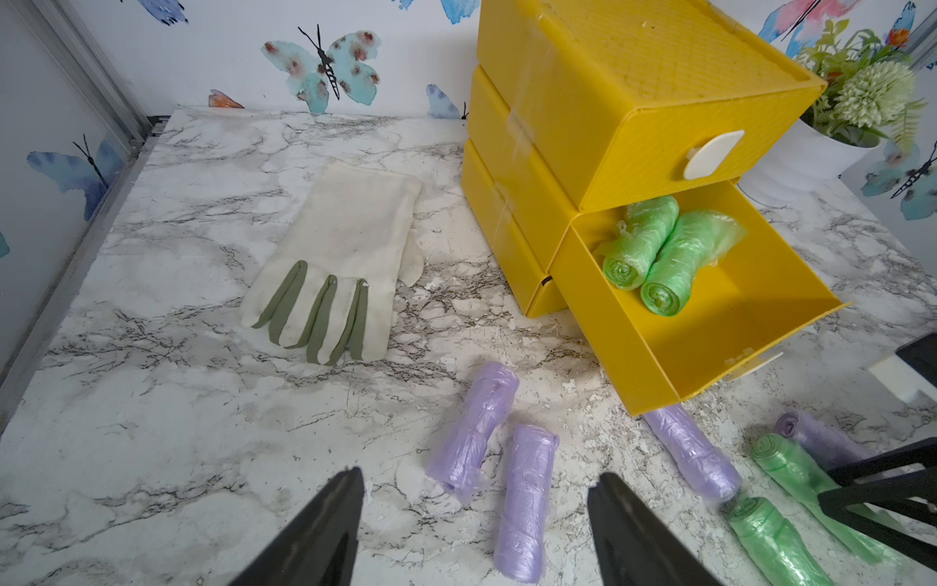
Q: Where would the green roll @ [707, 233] land, top or bottom, once the image is given a quarter-turn clockwise?
A: bottom
Q: Gripper's leading side when heading for the green roll, camera view: right or left?
A: right
